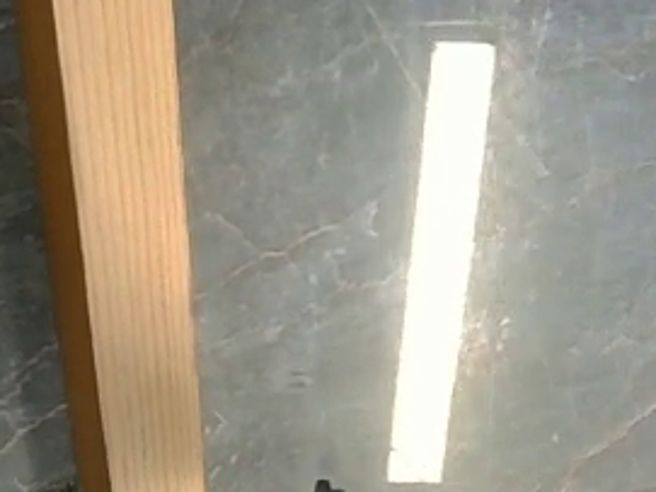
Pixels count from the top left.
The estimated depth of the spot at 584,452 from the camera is 225 millimeters.
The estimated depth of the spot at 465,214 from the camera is 190 millimeters.
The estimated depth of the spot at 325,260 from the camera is 178 millimeters.
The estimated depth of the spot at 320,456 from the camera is 190 millimeters.
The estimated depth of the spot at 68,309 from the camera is 154 millimeters.
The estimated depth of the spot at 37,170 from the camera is 148 millimeters.
